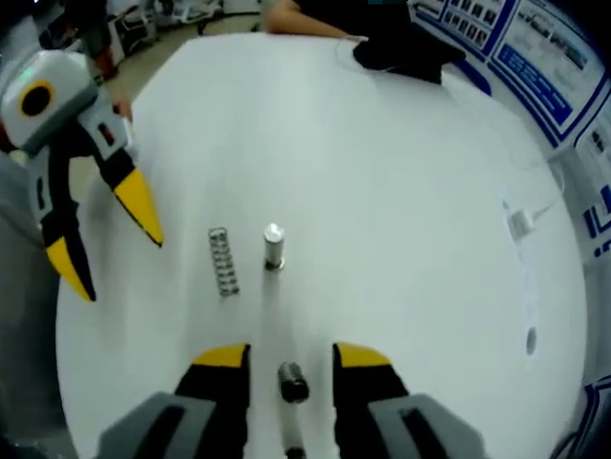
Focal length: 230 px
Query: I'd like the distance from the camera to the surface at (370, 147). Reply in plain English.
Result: The surface at (370, 147) sits about 248 millimetres away.
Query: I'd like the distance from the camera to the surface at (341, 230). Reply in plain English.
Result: The surface at (341, 230) sits about 197 millimetres away.
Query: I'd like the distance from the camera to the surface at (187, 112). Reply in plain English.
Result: The surface at (187, 112) sits about 240 millimetres away.
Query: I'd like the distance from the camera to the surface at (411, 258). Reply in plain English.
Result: The surface at (411, 258) sits about 196 millimetres away.
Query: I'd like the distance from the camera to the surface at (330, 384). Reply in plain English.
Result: The surface at (330, 384) sits about 144 millimetres away.
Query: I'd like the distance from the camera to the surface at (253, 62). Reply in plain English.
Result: The surface at (253, 62) sits about 313 millimetres away.
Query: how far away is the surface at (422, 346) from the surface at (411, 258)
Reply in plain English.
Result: That's roughly 81 millimetres.
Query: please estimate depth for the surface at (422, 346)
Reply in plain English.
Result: Roughly 163 millimetres from the viewpoint.
